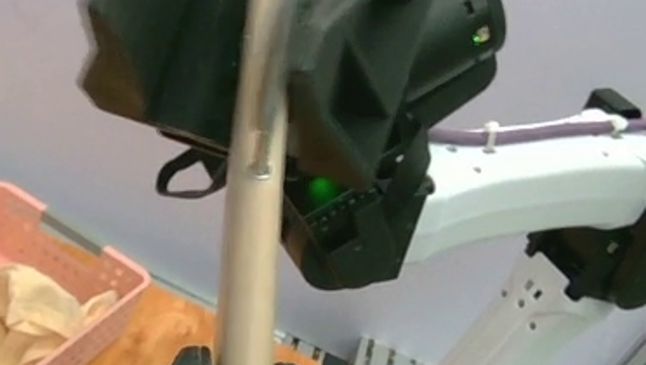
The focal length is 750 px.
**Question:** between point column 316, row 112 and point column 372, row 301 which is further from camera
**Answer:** point column 372, row 301

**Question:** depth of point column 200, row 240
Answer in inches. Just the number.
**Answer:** 37.7

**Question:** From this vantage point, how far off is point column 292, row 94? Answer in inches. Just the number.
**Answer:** 6.3

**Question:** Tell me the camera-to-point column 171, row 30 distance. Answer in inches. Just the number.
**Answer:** 8.5

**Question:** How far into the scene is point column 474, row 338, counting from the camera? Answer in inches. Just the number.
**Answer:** 23.0

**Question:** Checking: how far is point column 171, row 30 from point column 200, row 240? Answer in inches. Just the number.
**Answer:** 29.9

